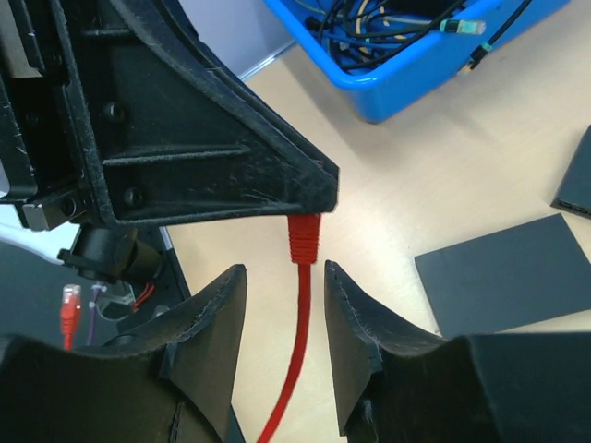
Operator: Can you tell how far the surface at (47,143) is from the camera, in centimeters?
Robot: approx. 11.6 centimeters
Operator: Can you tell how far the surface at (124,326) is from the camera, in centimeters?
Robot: approx. 53.2 centimeters
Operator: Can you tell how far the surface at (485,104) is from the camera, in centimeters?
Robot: approx. 48.1 centimeters
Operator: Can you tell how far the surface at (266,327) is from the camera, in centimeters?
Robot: approx. 46.6 centimeters
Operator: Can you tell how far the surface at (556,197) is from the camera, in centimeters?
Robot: approx. 39.1 centimeters
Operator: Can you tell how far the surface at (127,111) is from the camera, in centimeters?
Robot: approx. 12.2 centimeters
